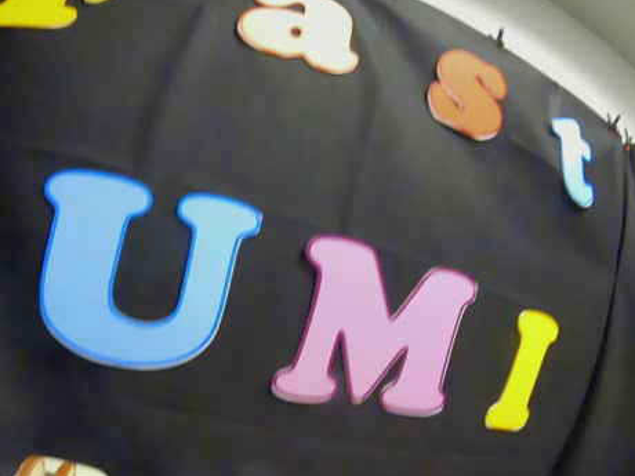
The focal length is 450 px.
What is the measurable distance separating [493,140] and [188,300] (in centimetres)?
75.6

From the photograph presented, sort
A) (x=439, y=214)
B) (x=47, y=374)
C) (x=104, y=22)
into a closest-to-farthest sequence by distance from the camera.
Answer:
1. (x=47, y=374)
2. (x=104, y=22)
3. (x=439, y=214)

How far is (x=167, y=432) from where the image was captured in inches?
21.96

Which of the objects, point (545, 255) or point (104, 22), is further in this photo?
point (545, 255)

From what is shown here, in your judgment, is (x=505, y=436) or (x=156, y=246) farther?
(x=505, y=436)

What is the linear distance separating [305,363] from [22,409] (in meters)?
0.444

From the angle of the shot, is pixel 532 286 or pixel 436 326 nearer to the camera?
pixel 436 326

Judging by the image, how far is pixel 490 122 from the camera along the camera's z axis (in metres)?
0.913

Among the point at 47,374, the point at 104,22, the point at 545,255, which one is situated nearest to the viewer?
the point at 47,374

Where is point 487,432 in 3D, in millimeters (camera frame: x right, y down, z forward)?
(383, 428, 798)

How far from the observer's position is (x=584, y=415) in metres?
0.955

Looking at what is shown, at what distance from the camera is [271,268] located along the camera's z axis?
0.668 m

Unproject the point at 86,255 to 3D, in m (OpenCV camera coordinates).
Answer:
(-0.323, 0.019, 0.561)

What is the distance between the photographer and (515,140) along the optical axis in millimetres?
953

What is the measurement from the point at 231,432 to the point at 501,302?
60.8 centimetres

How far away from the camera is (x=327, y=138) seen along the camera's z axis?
75.1cm

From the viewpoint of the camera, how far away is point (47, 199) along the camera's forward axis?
550 millimetres

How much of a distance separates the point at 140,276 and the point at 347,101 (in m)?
0.507

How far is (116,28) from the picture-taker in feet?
2.073

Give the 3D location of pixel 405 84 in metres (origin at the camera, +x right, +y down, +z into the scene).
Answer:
(0.191, -0.358, 0.848)

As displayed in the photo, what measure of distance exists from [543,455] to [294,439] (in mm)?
706

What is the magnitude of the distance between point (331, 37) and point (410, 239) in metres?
0.465

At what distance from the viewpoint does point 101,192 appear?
584mm
